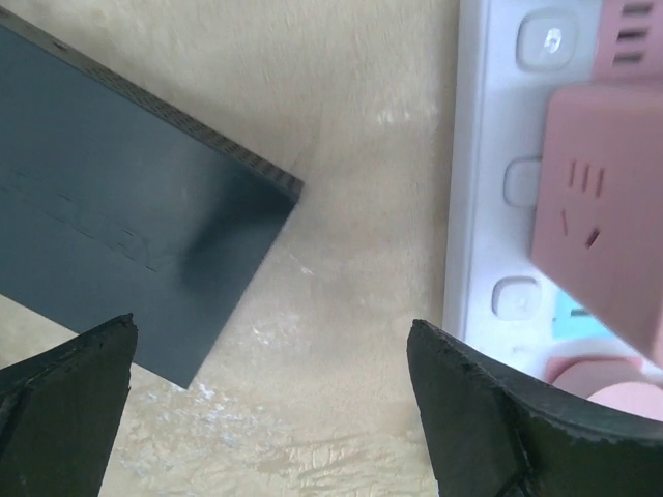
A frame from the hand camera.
**Is the white power strip at x=528, y=38 leftwards compared to the claw?**
No.

**How far left/right must the TCP travel to sit in line with the pink power block at x=632, y=207? Reply in plain English.**
That's 8.3 cm right.

**What's the z-distance of the white power strip at x=528, y=38 from the camera? Reply in plain English.**
Roughly 12.8 cm from the viewpoint.

